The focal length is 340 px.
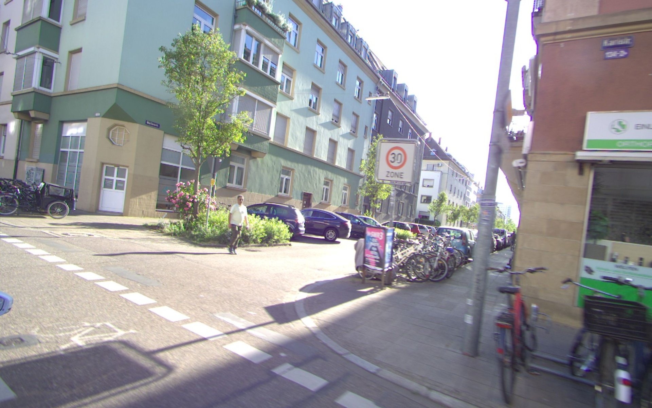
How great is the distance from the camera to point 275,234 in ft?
43.9

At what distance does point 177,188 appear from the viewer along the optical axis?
1677 centimetres

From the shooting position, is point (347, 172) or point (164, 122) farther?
point (347, 172)

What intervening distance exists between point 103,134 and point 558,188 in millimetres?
16344

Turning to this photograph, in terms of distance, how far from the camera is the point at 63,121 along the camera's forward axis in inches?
654

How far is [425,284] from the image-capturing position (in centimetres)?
802

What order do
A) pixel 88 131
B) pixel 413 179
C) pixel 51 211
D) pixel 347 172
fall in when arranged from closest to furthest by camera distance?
pixel 413 179 < pixel 51 211 < pixel 88 131 < pixel 347 172

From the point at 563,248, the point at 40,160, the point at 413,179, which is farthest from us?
the point at 40,160

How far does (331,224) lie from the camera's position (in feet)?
59.0

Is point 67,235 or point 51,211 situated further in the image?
point 51,211

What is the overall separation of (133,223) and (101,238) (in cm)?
446

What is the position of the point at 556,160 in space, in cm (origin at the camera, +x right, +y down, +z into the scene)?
(399, -87, 584)

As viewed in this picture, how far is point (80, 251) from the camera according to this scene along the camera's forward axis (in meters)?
6.94

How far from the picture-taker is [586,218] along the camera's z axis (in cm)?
562

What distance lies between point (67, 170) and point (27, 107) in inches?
159

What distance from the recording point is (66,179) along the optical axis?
16.2 meters

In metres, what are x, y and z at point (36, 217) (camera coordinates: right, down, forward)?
(-9.86, 0.13, 11.35)

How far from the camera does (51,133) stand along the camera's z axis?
17.0 m

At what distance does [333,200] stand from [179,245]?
2027cm

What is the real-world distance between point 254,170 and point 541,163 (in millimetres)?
17249

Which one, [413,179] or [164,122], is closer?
[413,179]

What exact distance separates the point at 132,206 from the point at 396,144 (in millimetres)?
12685

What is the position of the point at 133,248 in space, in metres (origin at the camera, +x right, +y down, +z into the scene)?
(-4.73, 0.82, 8.20)
